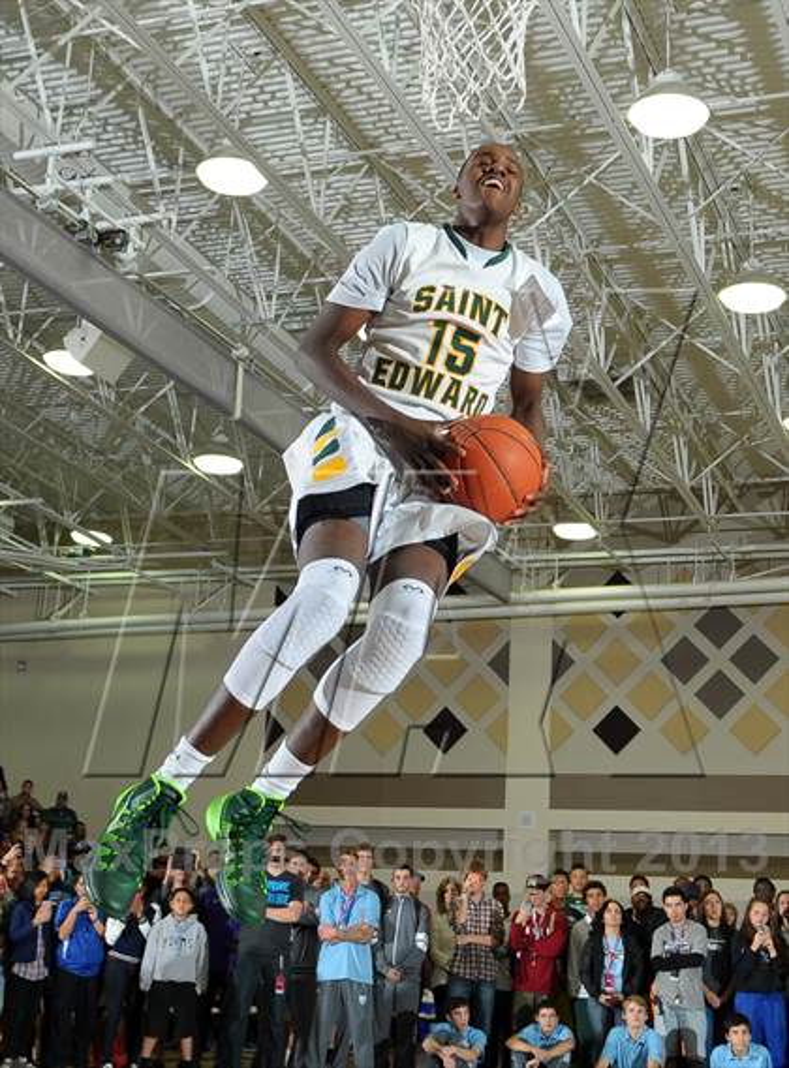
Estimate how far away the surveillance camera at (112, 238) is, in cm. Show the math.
Edges: (94, 239), (130, 239)
Physical size ≈ 30.3 cm
Size in pixels = 130 − 94 = 36 px
Focal length ≈ 1520 px
Distance from the camera = focal length × physical size / size in pixels = 1520 × 30.3 / 36 = 1279.3 cm
